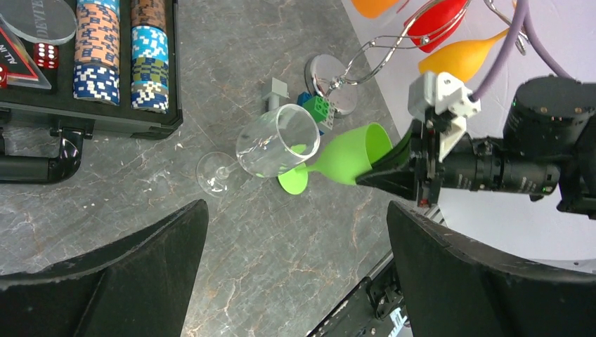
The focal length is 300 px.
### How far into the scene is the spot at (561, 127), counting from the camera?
24.8 cm

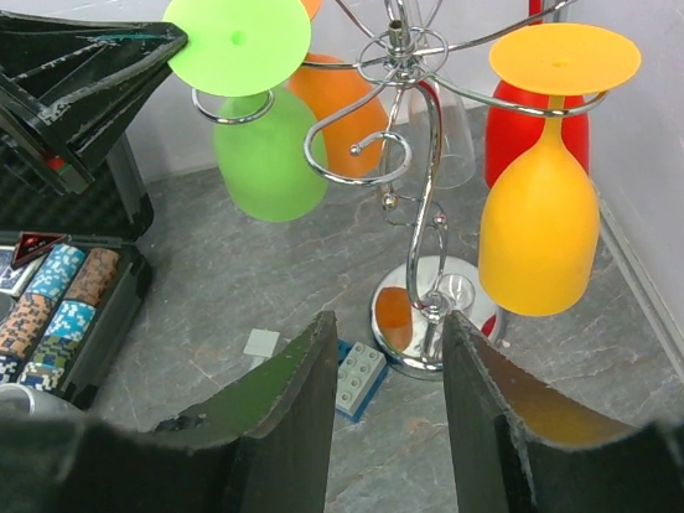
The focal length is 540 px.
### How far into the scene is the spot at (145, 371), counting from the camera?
61.2 cm

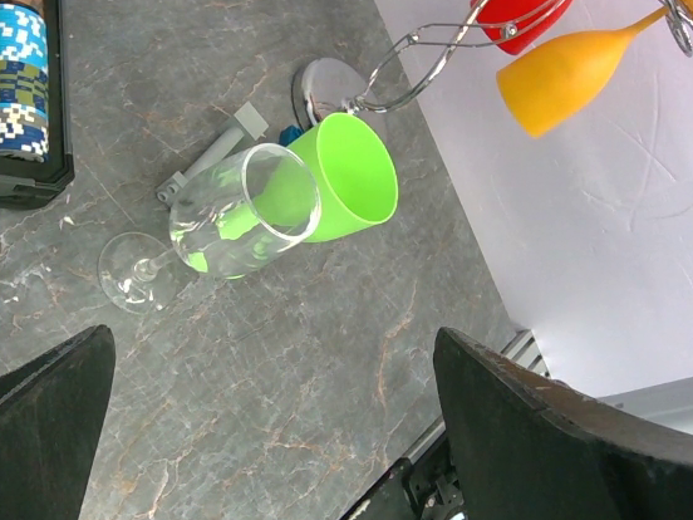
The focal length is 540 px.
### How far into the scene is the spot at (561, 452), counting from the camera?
8.5 cm

